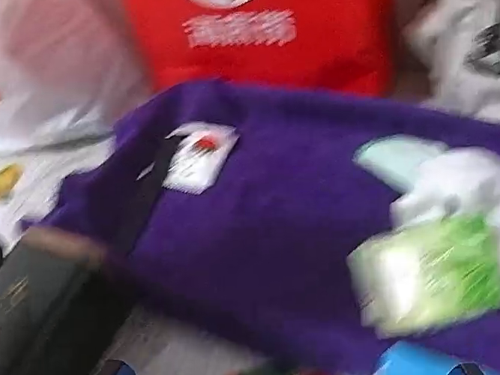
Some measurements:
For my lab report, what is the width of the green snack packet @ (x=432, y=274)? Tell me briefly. About 8.0 cm, judging by the image.
